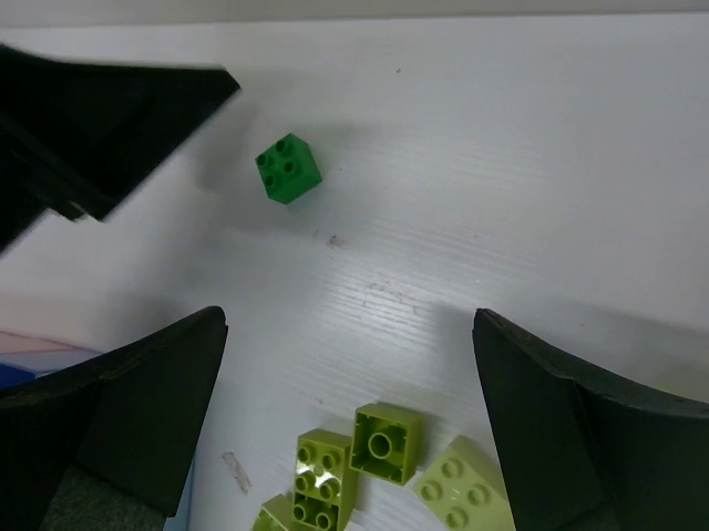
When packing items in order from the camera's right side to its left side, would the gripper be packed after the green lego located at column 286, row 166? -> No.
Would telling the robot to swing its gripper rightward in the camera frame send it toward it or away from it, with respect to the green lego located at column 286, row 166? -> Away from it.
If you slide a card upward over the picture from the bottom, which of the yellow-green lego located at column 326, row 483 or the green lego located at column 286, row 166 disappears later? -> The green lego.
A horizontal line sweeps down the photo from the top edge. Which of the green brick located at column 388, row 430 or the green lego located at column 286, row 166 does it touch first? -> The green lego.
